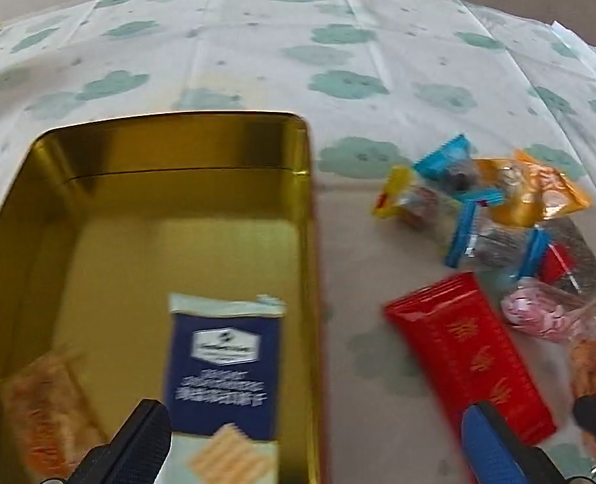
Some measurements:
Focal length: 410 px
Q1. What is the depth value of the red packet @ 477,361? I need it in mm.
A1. 189 millimeters

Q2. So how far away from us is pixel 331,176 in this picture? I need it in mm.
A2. 269 millimeters

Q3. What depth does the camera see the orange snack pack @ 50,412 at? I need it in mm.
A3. 155 millimeters

